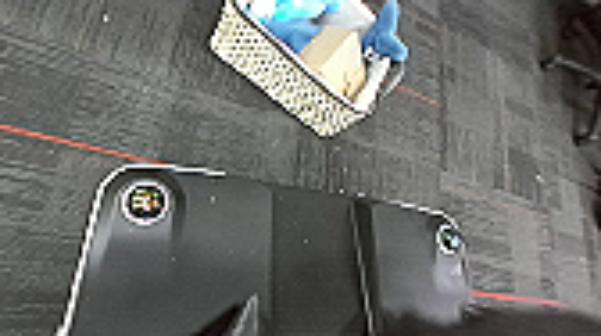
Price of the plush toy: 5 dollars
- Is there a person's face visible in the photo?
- No, there is no face visible in the photo.
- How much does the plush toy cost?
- 5 dollars
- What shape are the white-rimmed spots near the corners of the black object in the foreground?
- They are round.
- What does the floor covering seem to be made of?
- It seems to be made of carpet.
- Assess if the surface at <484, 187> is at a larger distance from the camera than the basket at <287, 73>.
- yes
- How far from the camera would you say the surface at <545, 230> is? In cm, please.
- ~129.7 cm
